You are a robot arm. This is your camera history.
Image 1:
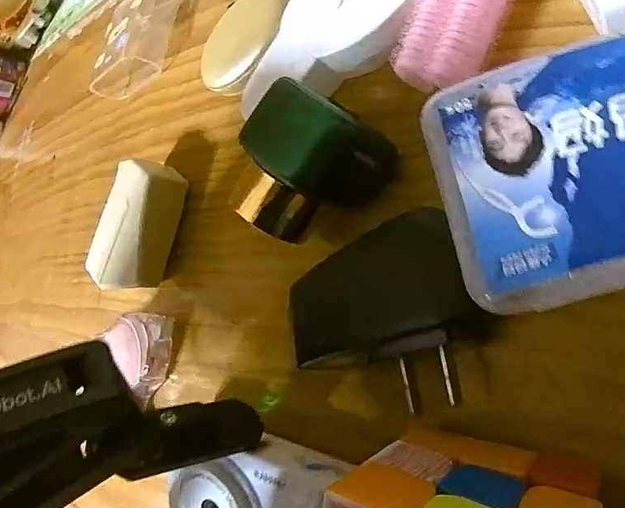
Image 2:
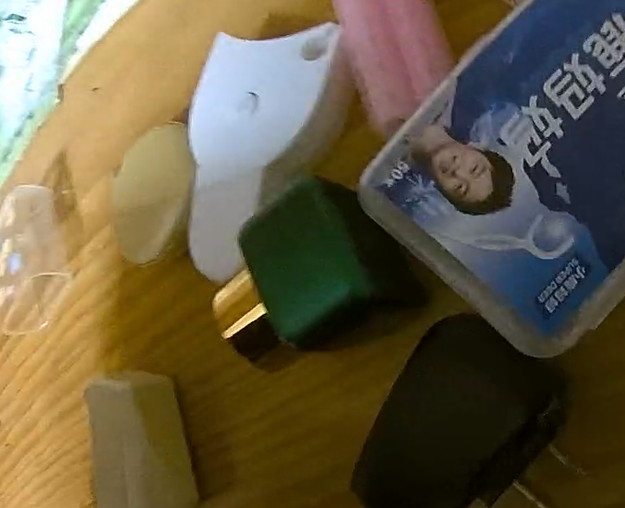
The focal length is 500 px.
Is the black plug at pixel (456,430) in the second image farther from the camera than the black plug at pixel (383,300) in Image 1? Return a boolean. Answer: false
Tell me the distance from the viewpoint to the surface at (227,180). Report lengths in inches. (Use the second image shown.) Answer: 6.1
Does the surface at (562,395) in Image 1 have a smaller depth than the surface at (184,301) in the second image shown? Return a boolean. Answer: true
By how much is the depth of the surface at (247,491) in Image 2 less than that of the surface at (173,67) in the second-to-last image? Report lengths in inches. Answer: 4.0
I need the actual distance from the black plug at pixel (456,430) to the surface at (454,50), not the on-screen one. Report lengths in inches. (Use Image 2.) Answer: 4.3
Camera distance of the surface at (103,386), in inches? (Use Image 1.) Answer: 4.3
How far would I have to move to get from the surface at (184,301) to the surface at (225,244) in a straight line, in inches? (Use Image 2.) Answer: 1.7
